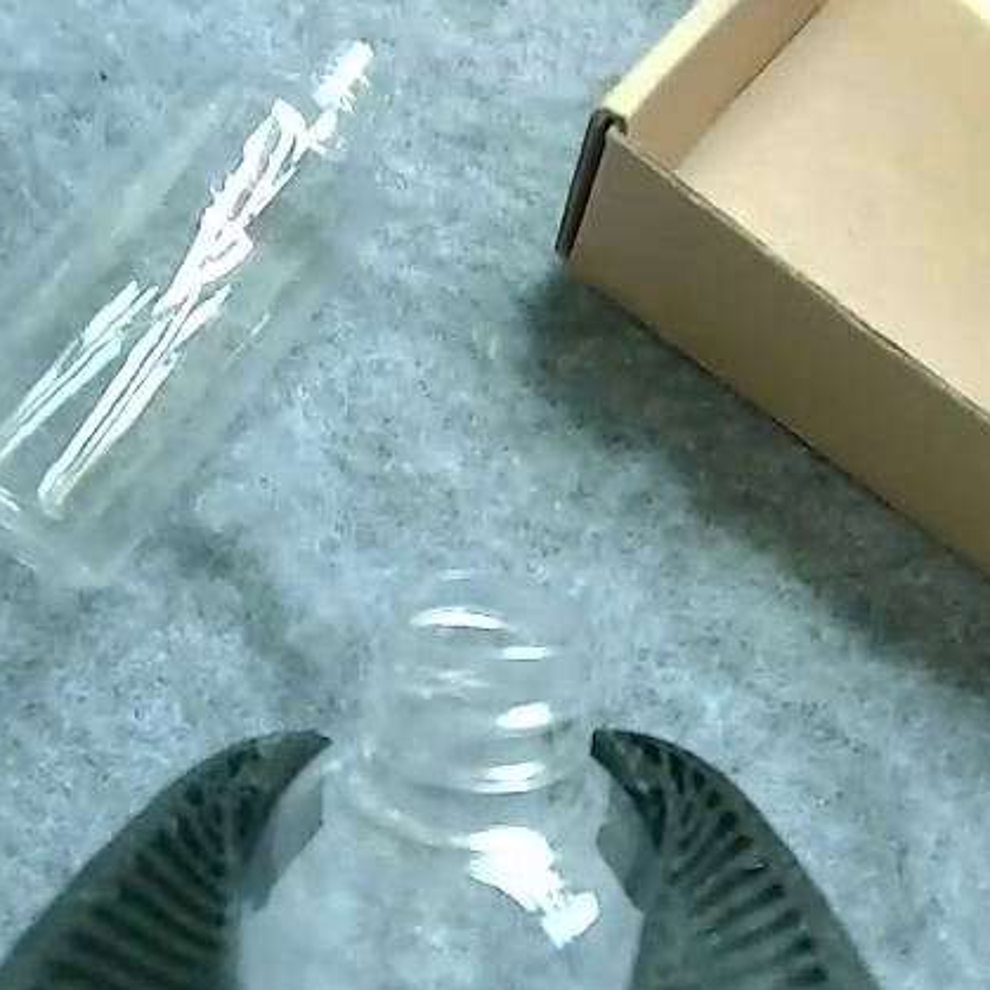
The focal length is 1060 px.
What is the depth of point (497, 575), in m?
0.192
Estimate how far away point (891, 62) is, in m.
0.247
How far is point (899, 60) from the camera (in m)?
0.248
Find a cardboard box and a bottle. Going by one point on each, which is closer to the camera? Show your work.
Cardboard box: pixel (891, 199), depth ≈ 23.3 cm
Bottle: pixel (57, 419), depth ≈ 19.4 cm
Compare the depths: 19.4 < 23.3
Closer: bottle
